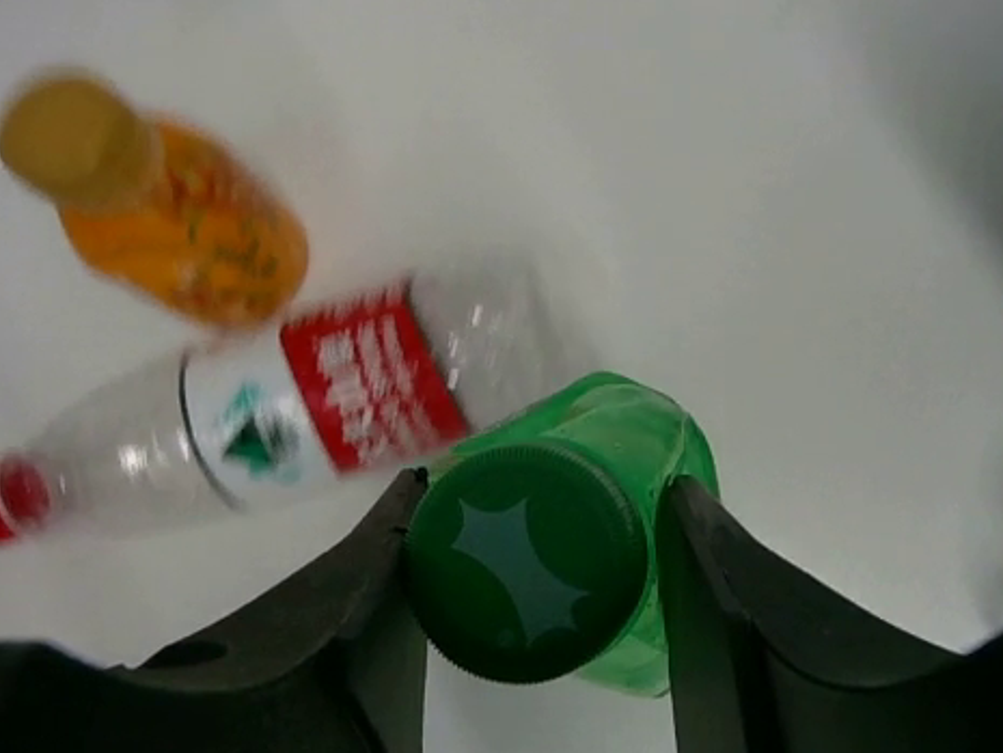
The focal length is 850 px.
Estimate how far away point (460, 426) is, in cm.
29.2
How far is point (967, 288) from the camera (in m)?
0.325
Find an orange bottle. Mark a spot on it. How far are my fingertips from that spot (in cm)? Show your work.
Where the fingertips would meet: at (552, 494), depth ≈ 14.9 cm
Orange bottle: at (160, 210), depth ≈ 27.9 cm
Ahead = object depth - fingertip depth = 27.9 - 14.9 = 13.0 cm
Right of the fingertips ≈ -13.2 cm
Down from the fingertips ≈ -7.5 cm
Straight-line distance = √(ahead² + right² + down²) = √(13.0² + (-13.2)² + (-7.5)²) = 20.0 cm
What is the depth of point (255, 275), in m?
0.329
